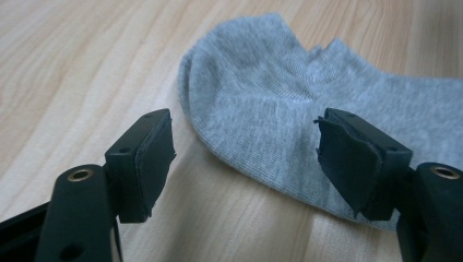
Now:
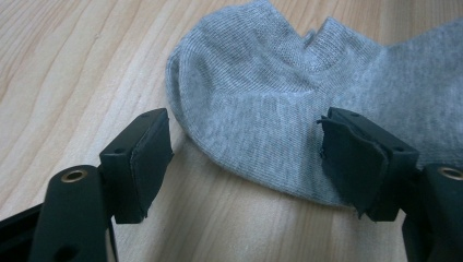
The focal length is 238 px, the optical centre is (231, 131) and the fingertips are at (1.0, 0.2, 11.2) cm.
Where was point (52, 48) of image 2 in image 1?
[102, 49]
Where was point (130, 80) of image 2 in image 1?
[171, 84]
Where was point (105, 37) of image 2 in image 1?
[149, 43]
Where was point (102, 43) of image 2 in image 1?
[146, 47]
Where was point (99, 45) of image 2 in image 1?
[144, 49]
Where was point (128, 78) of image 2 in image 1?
[170, 82]
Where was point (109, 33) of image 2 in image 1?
[153, 39]
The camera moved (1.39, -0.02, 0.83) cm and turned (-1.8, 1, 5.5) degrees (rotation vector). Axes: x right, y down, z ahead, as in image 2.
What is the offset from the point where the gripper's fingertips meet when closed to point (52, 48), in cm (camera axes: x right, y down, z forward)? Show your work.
Match in image 1: (102, 49)
Lens distortion: small
Without the rotation = (102, 49) rotated by (1.8, -1, -5.5) degrees = (87, 53)
Disparity in x = 87 - 52 = 35 px
Pixels from centre = 87 - 231 = -144 px
Depth = (focal length * move right - pixels from centre * move ahead) / disparity = (238 * 1.39 - (-144) * 0.83) / 35 = (330.82 - (-119.52)) / 35 = 450.34 / 35 = 12.9 cm
Right of the camera = (x - centre x) * depth / focal length = (52 - 231) * 12.9 / 238 = -9.7 cm
Down from the camera = (y - centre y) * depth / focal length = (48 - 131) * 12.9 / 238 = -4.5 cm
Offset = (right, down, depth) - fingertips = (-9.7, -4.5, 12.9) - (1.0, 0.2, 11.2) = (-10.7, -4.7, 1.7) cm
Between the fingers? no
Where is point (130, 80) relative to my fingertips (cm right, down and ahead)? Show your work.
Match in image 1: (171, 84)
Lens distortion: small
Without the rotation = (171, 84) rotated by (1.8, -1, -5.5) degrees = (162, 82)
Disparity in x = 162 - 130 = 32 px
Pixels from centre = 162 - 231 = -69 px
Depth = (focal length * move right - pixels from centre * move ahead) / disparity = (238 * 1.39 - (-69) * 0.83) / 32 = (330.82 - (-57.27)) / 32 = 388.09 / 32 = 12.1 cm
Right of the camera = (x - centre x) * depth / focal length = (130 - 231) * 12.1 / 238 = -5.1 cm
Down from the camera = (y - centre y) * depth / focal length = (80 - 131) * 12.1 / 238 = -2.6 cm
Offset = (right, down, depth) - fingertips = (-5.1, -2.6, 12.1) - (1.0, 0.2, 11.2) = (-6.1, -2.8, 0.9) cm
Between the fingers? no
